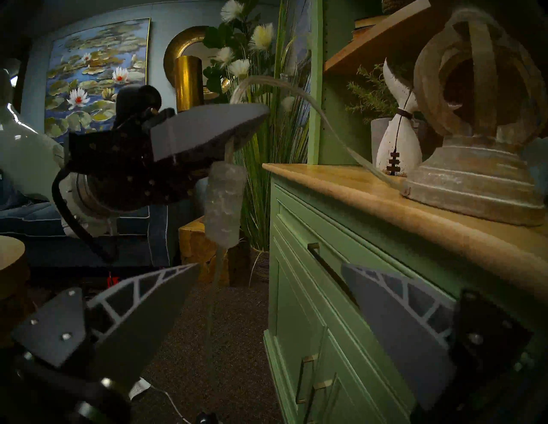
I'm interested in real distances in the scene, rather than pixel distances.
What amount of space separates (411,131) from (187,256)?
1.345 metres

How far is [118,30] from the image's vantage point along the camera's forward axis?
1.543 metres

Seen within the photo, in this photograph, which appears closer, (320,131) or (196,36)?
(320,131)

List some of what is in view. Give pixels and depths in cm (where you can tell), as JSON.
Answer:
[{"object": "clear cable", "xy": [314, 103]}, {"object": "inline switch", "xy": [223, 204], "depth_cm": 14.3}, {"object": "light", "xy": [474, 166], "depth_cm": 12.6}]

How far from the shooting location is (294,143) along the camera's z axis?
1.113m

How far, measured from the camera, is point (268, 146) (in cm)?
104.9

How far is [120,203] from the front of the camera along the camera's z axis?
0.184 metres

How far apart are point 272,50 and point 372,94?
1.971 ft

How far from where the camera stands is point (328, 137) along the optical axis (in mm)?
665

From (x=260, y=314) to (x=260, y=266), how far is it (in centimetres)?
33.0

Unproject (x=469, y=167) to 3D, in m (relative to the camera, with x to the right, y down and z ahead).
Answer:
(0.147, -0.032, 0.129)

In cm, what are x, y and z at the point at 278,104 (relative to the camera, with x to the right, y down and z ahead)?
(3.9, -52.4, 100.1)

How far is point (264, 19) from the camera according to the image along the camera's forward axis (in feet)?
5.968

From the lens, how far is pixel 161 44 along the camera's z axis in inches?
67.13

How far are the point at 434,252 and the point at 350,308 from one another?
15.4cm

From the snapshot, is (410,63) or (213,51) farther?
(213,51)

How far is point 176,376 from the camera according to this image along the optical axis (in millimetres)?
703

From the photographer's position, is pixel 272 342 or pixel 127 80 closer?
pixel 272 342
